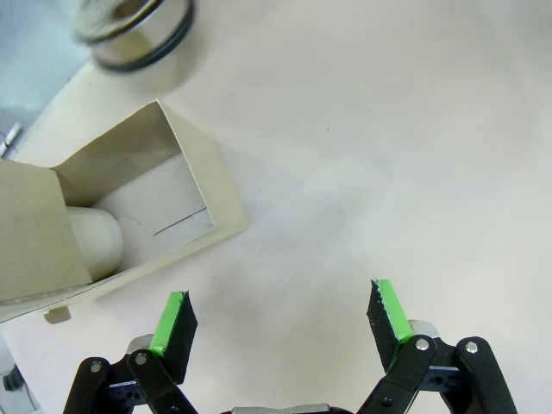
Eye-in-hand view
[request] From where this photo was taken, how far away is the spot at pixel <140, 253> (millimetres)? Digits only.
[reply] 258
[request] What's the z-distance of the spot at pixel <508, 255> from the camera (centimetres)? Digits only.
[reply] 21.5
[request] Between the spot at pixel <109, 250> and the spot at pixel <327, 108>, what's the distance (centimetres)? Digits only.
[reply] 21.5
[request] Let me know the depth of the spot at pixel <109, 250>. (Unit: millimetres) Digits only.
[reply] 232
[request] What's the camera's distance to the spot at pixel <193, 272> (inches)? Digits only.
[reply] 9.9
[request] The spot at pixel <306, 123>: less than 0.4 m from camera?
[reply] yes
